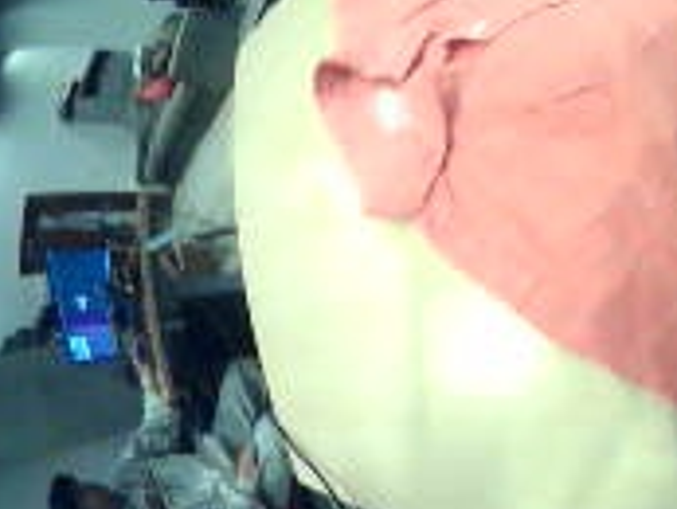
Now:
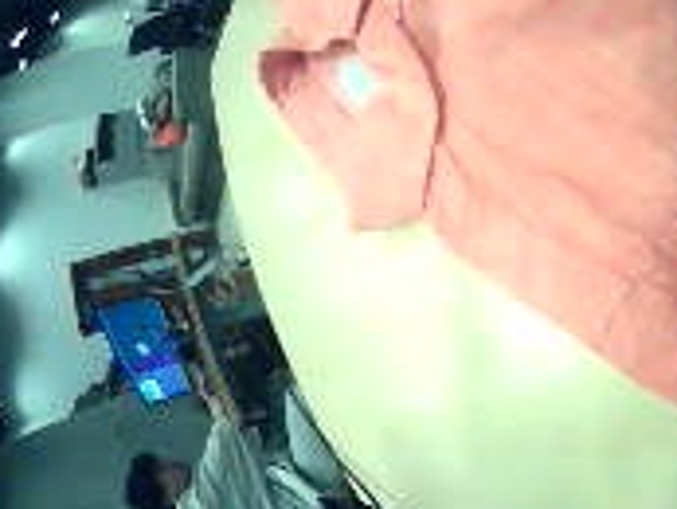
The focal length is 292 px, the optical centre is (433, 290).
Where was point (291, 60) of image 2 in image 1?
[338, 73]
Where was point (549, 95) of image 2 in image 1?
[522, 168]
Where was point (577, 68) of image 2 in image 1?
[543, 155]
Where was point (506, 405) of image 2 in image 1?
[455, 373]
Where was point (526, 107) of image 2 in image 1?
[506, 172]
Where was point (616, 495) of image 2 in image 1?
[531, 453]
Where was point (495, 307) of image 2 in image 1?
[458, 298]
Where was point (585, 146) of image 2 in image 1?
[536, 204]
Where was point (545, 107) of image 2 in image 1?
[518, 175]
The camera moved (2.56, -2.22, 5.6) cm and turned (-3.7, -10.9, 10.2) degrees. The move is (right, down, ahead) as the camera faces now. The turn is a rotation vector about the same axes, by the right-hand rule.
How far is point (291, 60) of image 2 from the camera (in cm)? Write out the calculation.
Match in image 1: (338, 73)
Lens distortion: too large to triangulate
Depth by eye ≈ 16.4 cm
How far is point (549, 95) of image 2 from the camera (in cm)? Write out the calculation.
Match in image 1: (522, 168)
Lens distortion: too large to triangulate
Depth by eye ≈ 9.4 cm
